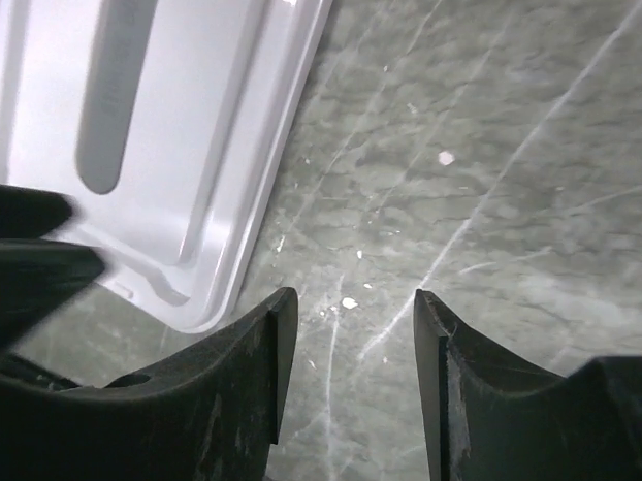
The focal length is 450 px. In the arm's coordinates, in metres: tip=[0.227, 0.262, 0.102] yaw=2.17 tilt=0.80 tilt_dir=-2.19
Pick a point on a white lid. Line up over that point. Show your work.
White lid: at (189, 67)
Going straight down, the gripper lands at: (421, 259)
Error right in the picture ≈ -0.136 m
Error up in the picture ≈ 0.106 m
Picture right, in the arm's axes = (cos(yaw), sin(yaw)) = (cos(2.17), sin(2.17)) = (-0.564, 0.826)
Picture up, in the arm's axes = (-sin(yaw), cos(yaw)) = (-0.826, -0.564)
Move = error right · picture right + error up · picture up = -0.136 · (-0.564, 0.826) + 0.106 · (-0.826, -0.564) = (-0.011, -0.172) m
Target = tip + move = (0.227, 0.262) + (-0.011, -0.172) = (0.216, 0.090) m
Length of the move = √((-0.011)² + (-0.172)²) = 0.172 m
Lined up before moving (within 0.02 m)? 0.172 ≥ 0.02, so no
